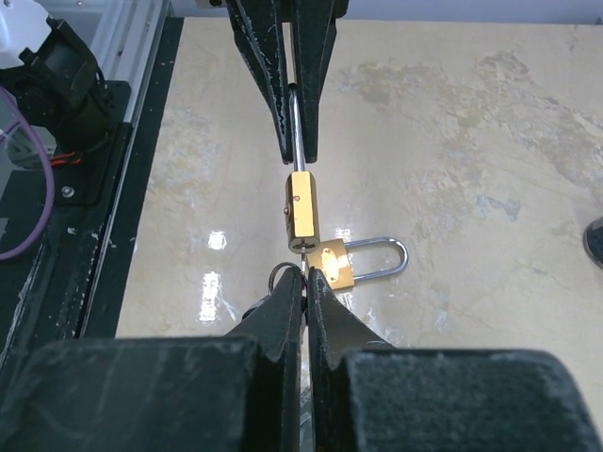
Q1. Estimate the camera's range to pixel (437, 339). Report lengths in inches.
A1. 15.2 in

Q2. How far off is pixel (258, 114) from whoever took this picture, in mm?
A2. 513 mm

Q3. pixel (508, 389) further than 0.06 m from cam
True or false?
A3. false

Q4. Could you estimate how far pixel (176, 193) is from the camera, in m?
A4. 0.457 m

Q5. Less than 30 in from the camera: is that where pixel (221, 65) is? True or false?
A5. true

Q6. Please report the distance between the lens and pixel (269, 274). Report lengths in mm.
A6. 414 mm

